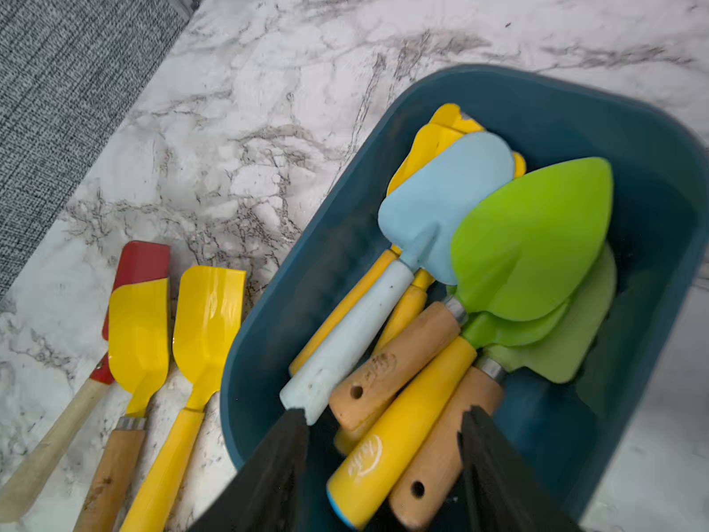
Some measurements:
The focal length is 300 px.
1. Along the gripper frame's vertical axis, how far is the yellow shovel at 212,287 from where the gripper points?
Down by 3.8cm
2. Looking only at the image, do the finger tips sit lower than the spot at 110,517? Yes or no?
No
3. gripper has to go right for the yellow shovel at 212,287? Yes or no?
No
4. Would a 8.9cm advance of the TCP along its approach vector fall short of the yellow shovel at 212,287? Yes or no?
Yes
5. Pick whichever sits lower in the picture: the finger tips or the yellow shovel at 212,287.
The finger tips
